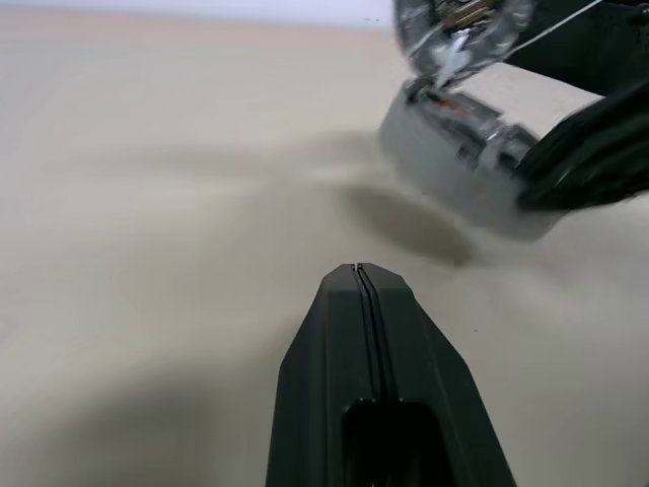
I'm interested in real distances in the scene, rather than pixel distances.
**Question:** How far is the spot at [374, 293] to the spot at [570, 129]?
**Answer:** The real-world distance between the spot at [374, 293] and the spot at [570, 129] is approximately 11 cm.

**Question:** How much distance separates the camera from the spot at [604, 154]?
**Answer:** The camera sees the spot at [604, 154] at a depth of 13 cm.

**Question:** Answer this for the image: the spot at [463, 283] closer to the camera than the spot at [364, 196]? Reply YES or NO.
**Answer:** YES.

**Question:** quick check: the spot at [352, 338] or the spot at [570, 129] closer to cam?
**Answer:** Comparing the spot at [352, 338] with the spot at [570, 129], the nearer to the camera is the spot at [352, 338].

**Question:** please estimate depth for the spot at [374, 293]
**Answer:** From the look of it, the spot at [374, 293] is 8 cm from the camera.

**Question:** If I'm looking through this camera, how far away is the spot at [439, 78]?
**Answer:** Seen from the camera, the spot at [439, 78] lies at a depth of 18 cm.

**Question:** What is the true 3D distance from the spot at [352, 338] to the spot at [604, 154]?
**Answer:** The spot at [352, 338] and the spot at [604, 154] sit about 12 cm from each other.

